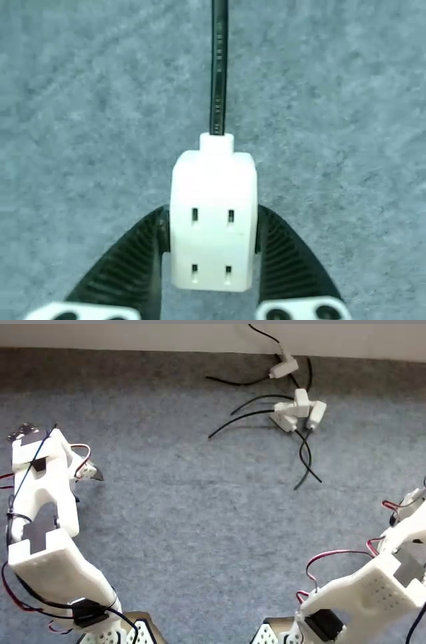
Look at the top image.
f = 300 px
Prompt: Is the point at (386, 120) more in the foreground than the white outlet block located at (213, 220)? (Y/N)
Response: N

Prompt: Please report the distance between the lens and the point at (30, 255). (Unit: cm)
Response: 16.9 centimetres from the camera.

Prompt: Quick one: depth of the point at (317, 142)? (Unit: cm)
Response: 15.1 centimetres, roughly.

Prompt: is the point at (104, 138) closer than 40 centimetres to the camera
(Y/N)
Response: Y

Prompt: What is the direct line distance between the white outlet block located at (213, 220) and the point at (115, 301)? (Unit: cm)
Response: Estimated: 4.3 centimetres.

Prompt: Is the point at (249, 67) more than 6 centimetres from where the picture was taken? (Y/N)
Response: Y

